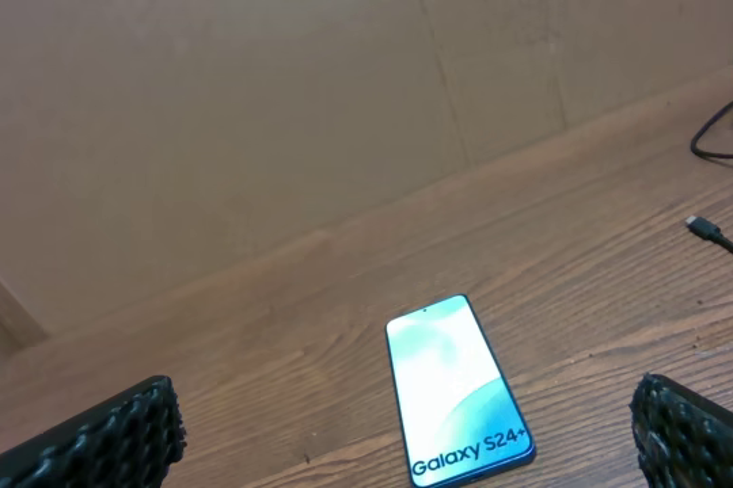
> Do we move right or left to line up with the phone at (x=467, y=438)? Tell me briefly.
I'd say right.
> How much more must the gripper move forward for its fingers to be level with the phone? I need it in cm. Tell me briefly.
11.4 centimeters more.
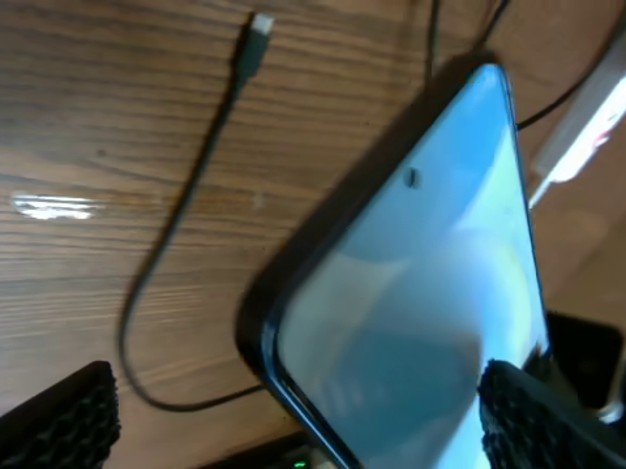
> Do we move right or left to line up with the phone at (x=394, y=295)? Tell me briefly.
I'd say right.
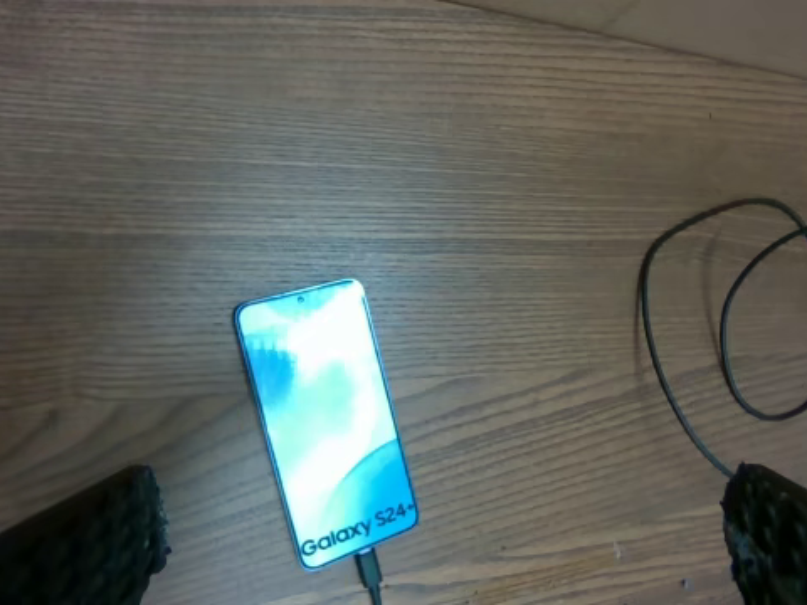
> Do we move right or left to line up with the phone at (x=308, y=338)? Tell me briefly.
I'd say left.
